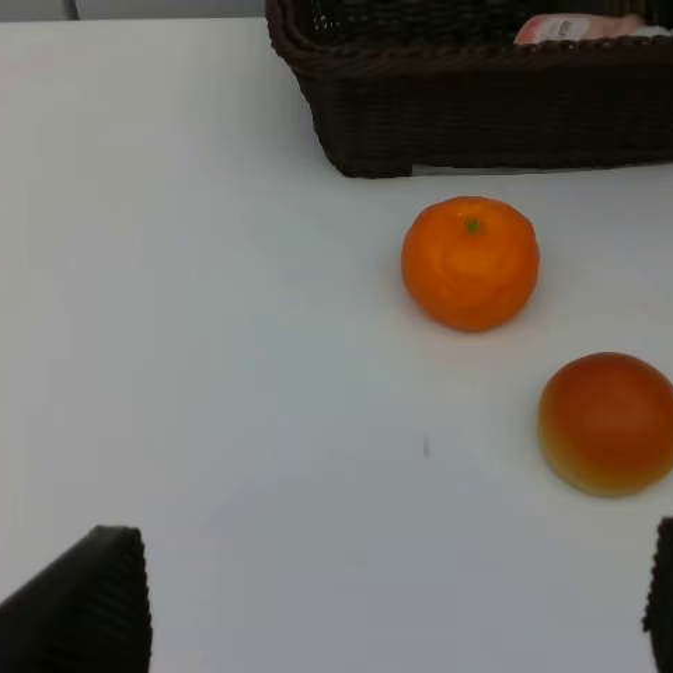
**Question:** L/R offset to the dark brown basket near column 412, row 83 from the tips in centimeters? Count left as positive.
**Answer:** -1.8

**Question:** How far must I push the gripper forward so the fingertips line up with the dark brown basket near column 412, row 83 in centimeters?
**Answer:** 35.4

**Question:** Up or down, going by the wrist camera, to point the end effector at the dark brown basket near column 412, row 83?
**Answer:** up

